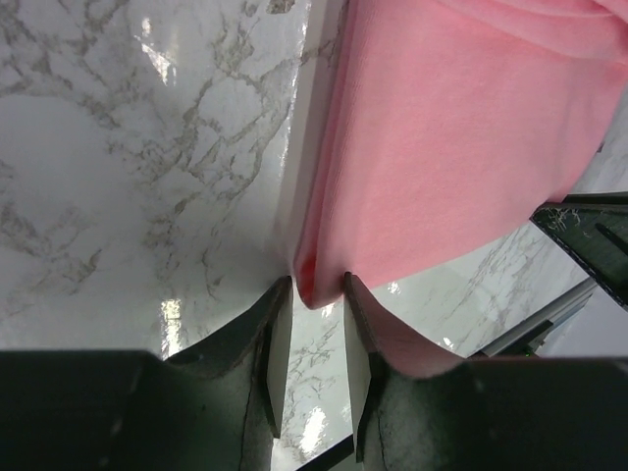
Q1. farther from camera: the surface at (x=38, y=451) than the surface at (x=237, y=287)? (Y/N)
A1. N

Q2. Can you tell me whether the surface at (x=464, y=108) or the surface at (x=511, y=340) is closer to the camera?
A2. surface at (x=464, y=108)

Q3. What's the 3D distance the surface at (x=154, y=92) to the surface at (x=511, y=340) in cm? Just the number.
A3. 50.8

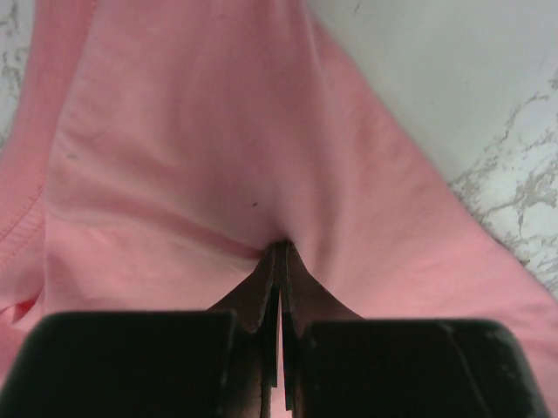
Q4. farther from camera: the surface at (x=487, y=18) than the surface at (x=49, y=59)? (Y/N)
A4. Y

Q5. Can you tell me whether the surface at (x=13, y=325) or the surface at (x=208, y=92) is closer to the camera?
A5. surface at (x=208, y=92)

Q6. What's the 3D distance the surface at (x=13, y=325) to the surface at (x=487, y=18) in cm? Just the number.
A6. 21.3

